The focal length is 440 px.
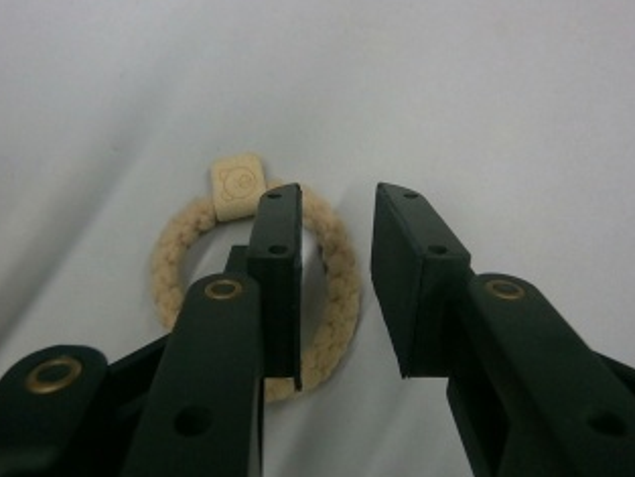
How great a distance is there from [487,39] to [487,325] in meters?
0.103

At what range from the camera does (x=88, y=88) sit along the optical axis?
13.0 cm

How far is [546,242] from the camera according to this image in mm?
121

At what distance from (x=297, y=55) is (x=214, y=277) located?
3.31 inches

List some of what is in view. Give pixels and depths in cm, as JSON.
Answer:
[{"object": "little tag", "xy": [238, 185], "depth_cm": 11.9}]

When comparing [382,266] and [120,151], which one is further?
[120,151]

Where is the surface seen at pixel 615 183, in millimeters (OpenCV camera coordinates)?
(83, -15, 125)

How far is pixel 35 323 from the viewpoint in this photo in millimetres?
115

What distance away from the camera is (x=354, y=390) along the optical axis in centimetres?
11.2

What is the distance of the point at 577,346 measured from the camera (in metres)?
0.062

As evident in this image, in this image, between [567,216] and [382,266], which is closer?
[382,266]

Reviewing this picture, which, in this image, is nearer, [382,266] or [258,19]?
[382,266]

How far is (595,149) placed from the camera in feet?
0.416

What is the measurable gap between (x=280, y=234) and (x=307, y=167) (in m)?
0.046

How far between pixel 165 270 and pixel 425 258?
7.2cm

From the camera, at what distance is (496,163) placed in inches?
4.95

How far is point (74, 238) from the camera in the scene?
12.0 centimetres

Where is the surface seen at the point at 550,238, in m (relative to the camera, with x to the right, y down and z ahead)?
(0.063, 0.000, 0.121)
